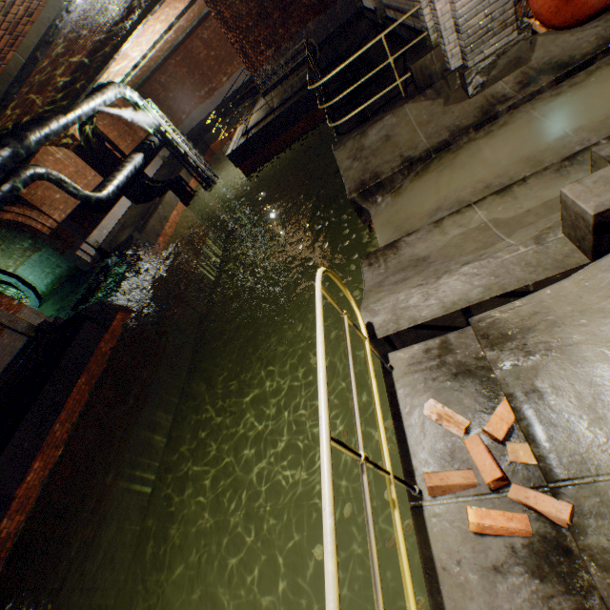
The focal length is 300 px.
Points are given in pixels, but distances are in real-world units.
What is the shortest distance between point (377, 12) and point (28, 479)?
15235 millimetres

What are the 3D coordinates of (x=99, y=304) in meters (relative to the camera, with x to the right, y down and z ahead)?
(-7.28, -0.02, 10.81)

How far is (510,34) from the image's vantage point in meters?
4.36

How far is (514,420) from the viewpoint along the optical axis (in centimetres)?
210

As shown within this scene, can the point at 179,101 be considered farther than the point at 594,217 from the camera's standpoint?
Yes

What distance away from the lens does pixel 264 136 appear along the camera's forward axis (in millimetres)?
12883

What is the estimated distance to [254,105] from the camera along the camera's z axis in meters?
16.5

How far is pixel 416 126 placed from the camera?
5230 millimetres

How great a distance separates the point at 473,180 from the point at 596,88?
1.72 metres

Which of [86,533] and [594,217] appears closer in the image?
[594,217]

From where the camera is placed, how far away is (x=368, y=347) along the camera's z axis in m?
2.45

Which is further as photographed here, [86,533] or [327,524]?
[86,533]

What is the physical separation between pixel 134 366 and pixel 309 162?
436 inches

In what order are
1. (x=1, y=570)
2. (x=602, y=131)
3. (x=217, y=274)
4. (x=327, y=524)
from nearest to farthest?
(x=327, y=524) < (x=602, y=131) < (x=1, y=570) < (x=217, y=274)

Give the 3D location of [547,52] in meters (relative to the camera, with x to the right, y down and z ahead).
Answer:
(3.50, -3.64, 4.40)

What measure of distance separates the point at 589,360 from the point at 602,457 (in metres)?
0.57

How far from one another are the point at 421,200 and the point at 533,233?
7.05ft

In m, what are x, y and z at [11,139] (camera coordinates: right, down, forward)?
(-8.08, -4.56, 8.41)

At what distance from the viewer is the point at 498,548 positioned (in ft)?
5.86

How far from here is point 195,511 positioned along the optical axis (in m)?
9.40

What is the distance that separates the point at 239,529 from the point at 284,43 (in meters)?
17.4

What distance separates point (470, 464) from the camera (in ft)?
6.86

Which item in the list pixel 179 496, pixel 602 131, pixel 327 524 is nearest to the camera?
pixel 327 524
